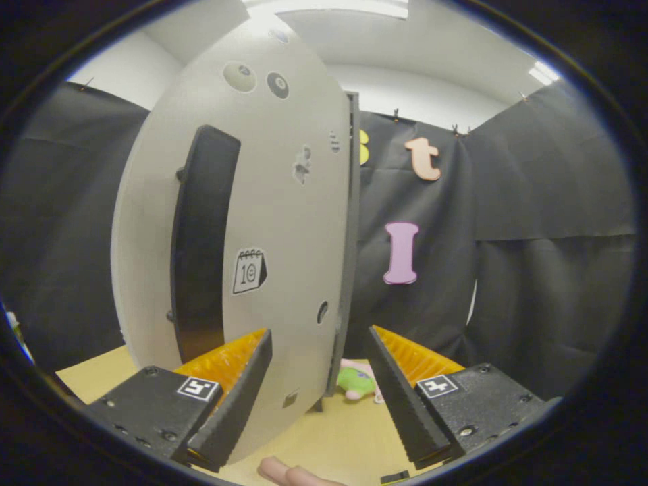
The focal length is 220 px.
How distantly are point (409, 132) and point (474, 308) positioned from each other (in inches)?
43.80

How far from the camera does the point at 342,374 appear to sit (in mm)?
557

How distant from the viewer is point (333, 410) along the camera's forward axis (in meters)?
0.444

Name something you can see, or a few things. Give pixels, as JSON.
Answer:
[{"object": "white ceiling", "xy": [447, 40]}, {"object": "small calendar sticker", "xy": [249, 271]}, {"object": "long dark vertical handle", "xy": [201, 243]}, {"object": "shoe cabinet door", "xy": [279, 223]}]

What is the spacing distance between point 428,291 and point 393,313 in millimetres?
205

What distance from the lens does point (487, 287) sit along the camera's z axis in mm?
842

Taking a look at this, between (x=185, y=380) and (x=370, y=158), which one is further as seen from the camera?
(x=370, y=158)

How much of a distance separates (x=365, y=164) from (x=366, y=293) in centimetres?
68.4

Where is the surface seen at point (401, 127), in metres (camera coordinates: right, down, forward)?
(0.434, -0.730, 1.006)

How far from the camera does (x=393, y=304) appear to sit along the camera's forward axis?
94.2 centimetres

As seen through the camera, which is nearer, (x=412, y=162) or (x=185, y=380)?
(x=185, y=380)

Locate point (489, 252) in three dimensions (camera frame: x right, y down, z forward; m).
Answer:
(0.803, 0.043, 0.855)

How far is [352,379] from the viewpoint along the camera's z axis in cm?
52.8

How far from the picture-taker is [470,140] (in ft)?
3.061

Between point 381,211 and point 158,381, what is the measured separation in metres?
1.001

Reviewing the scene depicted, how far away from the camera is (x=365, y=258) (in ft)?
3.128

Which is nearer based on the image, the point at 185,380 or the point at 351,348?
the point at 185,380

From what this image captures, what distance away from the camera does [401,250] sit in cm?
95.6
